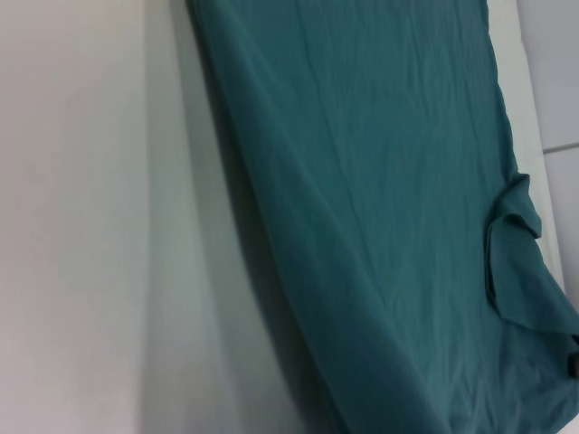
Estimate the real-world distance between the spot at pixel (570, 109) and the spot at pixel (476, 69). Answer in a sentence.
My estimate is 36.6 cm.
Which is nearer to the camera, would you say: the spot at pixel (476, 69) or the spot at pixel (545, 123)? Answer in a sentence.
The spot at pixel (476, 69) sits closer.
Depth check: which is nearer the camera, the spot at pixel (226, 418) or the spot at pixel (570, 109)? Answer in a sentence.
It's the spot at pixel (226, 418).
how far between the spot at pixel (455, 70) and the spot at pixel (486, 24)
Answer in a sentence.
They're about 16.3 cm apart.
